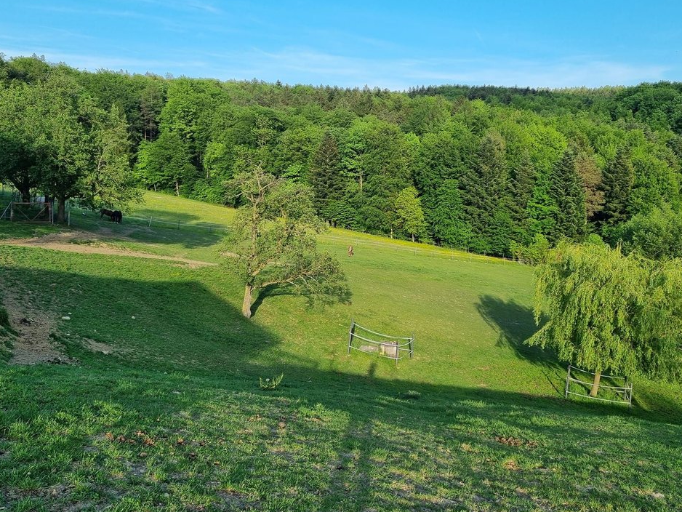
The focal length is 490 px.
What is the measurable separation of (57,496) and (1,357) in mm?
10844

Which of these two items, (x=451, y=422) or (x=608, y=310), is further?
(x=608, y=310)

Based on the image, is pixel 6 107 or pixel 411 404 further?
pixel 6 107

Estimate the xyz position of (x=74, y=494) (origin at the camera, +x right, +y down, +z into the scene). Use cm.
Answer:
(-355, 318, 648)

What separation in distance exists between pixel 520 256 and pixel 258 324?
59082mm

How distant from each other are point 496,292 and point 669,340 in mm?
23897

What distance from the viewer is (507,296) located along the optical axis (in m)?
48.0

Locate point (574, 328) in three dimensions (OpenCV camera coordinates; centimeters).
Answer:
(1291, 399, 2753)

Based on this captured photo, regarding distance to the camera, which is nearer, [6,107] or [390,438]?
[390,438]

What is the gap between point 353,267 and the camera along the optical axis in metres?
50.0

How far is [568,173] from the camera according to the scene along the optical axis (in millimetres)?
78517

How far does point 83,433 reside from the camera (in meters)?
8.33

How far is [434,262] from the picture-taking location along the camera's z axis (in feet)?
202

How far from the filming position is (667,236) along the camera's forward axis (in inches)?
1741

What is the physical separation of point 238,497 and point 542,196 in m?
82.1

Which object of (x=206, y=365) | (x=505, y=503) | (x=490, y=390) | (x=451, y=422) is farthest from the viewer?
(x=490, y=390)

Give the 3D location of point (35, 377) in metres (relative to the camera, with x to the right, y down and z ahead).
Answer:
(-7.39, 2.94, 11.64)

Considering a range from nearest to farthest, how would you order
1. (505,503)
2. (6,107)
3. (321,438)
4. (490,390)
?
(505,503) < (321,438) < (490,390) < (6,107)

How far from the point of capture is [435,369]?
27.8 m

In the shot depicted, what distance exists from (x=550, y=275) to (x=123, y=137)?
35.2m

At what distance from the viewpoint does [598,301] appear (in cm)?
2663

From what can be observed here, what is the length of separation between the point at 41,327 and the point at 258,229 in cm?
1371

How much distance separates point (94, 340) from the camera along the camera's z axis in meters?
20.2
